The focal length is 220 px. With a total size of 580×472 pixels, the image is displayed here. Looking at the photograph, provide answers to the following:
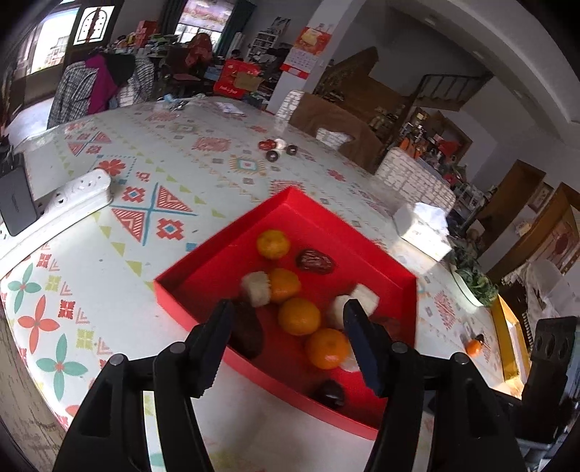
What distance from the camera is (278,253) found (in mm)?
229

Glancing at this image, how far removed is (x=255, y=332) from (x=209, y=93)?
345.8 cm

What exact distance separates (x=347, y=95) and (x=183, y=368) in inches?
165.84

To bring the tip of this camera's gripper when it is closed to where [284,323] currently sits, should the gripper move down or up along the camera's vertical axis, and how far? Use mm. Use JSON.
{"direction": "down", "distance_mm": 30}

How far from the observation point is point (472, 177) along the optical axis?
334.6 centimetres

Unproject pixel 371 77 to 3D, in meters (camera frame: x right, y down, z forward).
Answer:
(1.675, -3.421, 3.395)

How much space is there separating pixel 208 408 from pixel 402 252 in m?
0.415

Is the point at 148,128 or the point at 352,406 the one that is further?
the point at 148,128

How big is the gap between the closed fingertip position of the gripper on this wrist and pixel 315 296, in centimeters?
11.1

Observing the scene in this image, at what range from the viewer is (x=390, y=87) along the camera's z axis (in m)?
3.388

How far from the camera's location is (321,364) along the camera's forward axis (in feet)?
0.533

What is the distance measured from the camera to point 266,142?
0.451 meters

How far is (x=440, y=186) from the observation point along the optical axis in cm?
82.3

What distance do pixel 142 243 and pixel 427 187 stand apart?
1.039m

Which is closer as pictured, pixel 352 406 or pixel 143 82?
pixel 352 406

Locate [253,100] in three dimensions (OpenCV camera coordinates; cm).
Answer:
(-41.7, -167.3, 216.9)

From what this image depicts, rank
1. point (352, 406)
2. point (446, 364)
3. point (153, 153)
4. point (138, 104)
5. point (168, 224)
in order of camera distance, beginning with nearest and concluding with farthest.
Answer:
point (446, 364), point (352, 406), point (168, 224), point (153, 153), point (138, 104)

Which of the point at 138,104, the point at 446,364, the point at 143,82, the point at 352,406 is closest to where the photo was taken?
the point at 446,364

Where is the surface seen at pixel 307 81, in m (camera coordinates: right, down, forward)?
(0.213, -1.862, 2.041)

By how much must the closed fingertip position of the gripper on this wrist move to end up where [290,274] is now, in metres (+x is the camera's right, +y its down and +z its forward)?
(0.001, -0.008, 0.075)

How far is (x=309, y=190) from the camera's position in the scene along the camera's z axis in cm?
40.9

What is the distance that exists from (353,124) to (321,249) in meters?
0.757

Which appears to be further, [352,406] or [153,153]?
[153,153]

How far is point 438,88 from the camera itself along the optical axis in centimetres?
295.2

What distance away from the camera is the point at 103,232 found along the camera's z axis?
0.173 metres

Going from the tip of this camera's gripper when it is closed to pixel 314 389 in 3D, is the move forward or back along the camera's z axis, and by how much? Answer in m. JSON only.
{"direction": "forward", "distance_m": 0.031}

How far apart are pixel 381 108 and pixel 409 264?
3853 mm
